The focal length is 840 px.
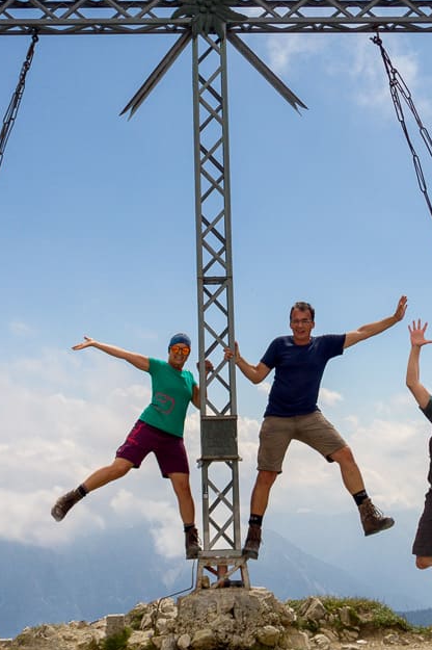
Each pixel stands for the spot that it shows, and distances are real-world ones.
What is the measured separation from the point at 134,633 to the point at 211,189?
6313mm

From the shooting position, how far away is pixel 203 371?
11.9 metres

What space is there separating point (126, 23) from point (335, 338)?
5814mm

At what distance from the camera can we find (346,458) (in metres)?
11.7

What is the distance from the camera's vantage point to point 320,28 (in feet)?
43.3

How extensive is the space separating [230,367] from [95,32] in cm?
565

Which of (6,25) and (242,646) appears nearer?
(242,646)

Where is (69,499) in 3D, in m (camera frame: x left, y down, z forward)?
(2.06, 2.44, 11.96)

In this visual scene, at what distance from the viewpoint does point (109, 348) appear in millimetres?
12225

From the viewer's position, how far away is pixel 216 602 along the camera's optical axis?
11140 millimetres

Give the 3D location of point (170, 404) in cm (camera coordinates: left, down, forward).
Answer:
(64, 112, 1210)

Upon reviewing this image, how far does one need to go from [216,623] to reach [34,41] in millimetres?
8963

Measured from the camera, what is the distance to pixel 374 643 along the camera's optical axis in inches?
466

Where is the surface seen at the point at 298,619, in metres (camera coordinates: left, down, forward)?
(-1.16, 4.11, 11.94)

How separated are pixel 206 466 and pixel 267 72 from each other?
6.18m

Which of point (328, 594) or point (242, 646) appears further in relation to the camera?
point (328, 594)

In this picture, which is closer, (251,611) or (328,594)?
(251,611)

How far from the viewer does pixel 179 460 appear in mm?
12225

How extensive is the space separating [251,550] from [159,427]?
2.12m

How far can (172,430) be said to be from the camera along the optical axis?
12113 mm

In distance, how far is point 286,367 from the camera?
11.8m
